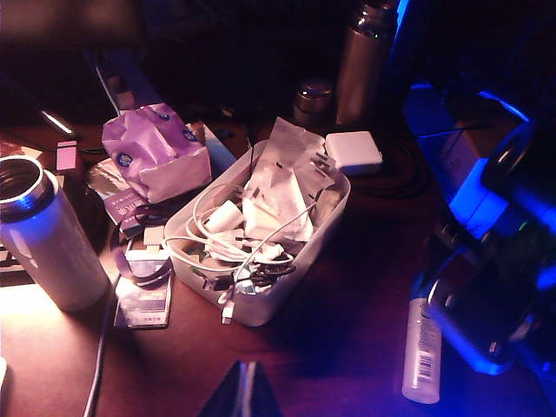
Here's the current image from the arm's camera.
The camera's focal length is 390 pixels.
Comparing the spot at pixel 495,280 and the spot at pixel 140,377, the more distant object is the spot at pixel 140,377.
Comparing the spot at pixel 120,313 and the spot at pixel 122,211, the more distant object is the spot at pixel 122,211.
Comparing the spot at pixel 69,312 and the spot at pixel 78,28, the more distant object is the spot at pixel 78,28.
